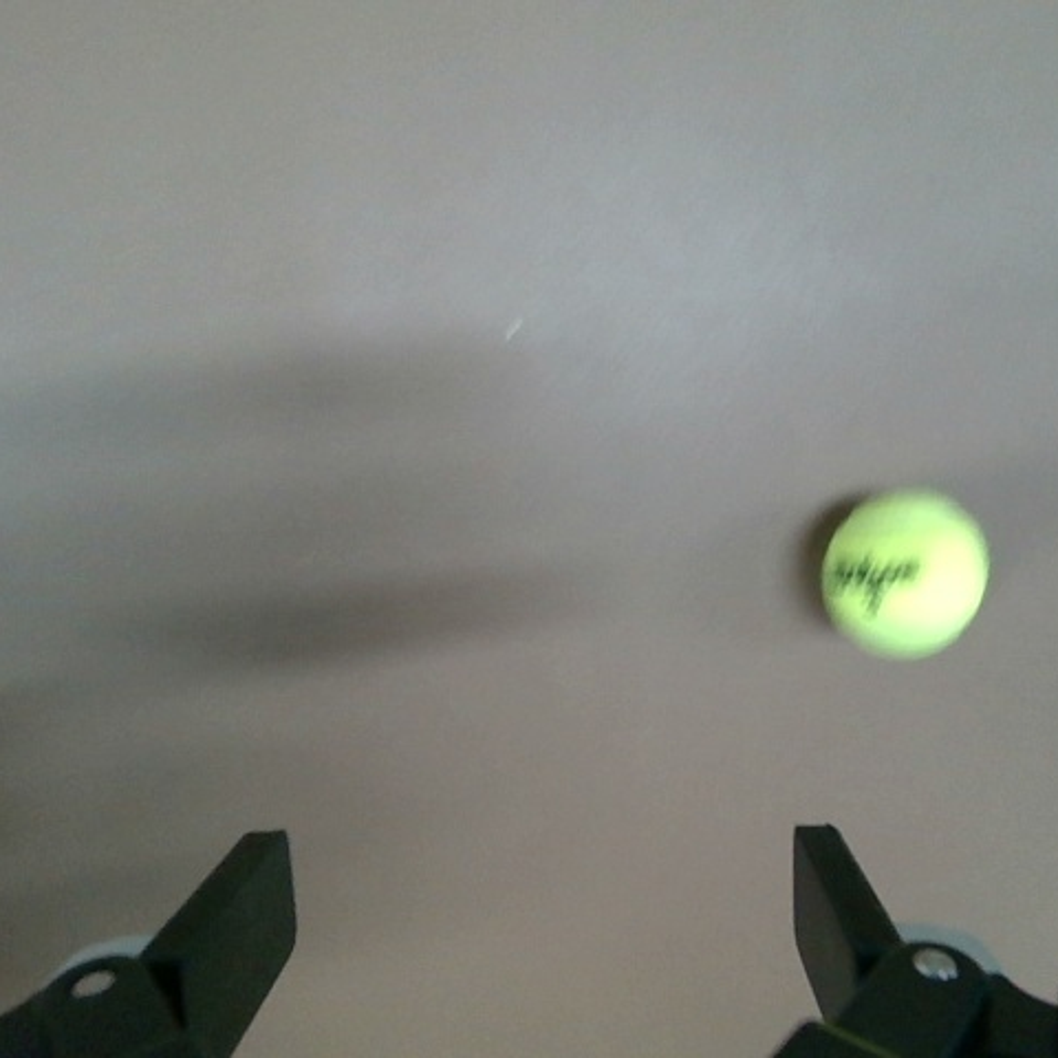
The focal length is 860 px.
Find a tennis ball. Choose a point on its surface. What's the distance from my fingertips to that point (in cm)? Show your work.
Where the fingertips would meet: at (544, 843), depth ≈ 16.4 cm
Tennis ball: at (907, 560), depth ≈ 34.3 cm
Forward = object depth - fingertip depth = 34.3 - 16.4 = 17.9 cm
Right of the fingertips ≈ 13.4 cm
Down from the fingertips ≈ -4.8 cm
Distance = √(forward² + right² + down²) = √(17.9² + 13.4² + (-4.8)²) = 22.9 cm
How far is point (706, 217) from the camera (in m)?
0.36
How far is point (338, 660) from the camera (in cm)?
38.3
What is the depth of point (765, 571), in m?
0.40
